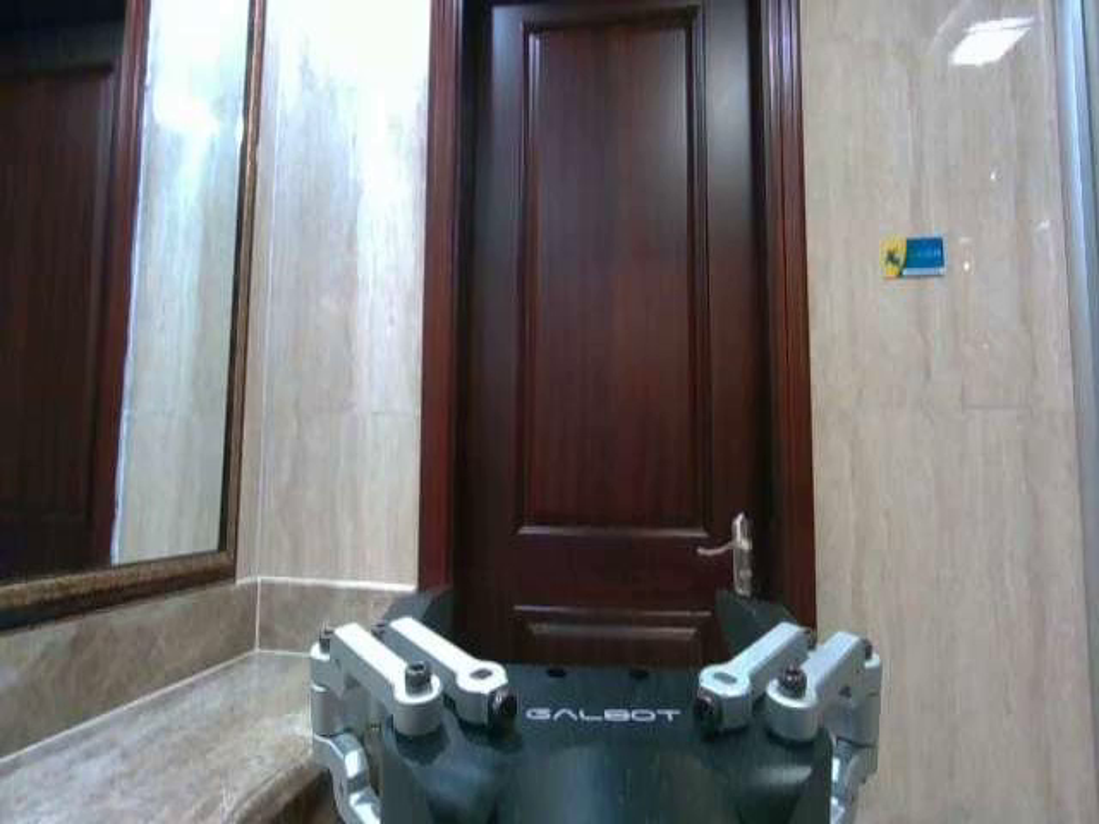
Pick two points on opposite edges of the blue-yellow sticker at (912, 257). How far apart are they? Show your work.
Actual span ~ 12.5 cm
Edge pixels: (881, 259), (945, 256)
Span in pixels = sqrt((945 - 881)**2 + (259 - 256)**2) = 64 px
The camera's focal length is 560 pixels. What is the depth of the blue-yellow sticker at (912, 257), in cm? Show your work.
Depth = focal length * actual span / span in pixels = 560 * 12.5 / 64 = 109.4 cm
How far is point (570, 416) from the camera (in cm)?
128.6
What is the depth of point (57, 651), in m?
0.781
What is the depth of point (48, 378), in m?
1.169
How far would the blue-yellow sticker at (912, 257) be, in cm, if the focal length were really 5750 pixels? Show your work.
Depth = focal length * actual span / span in pixels = 5750 * 12.5 / 64 = 1123.0 cm
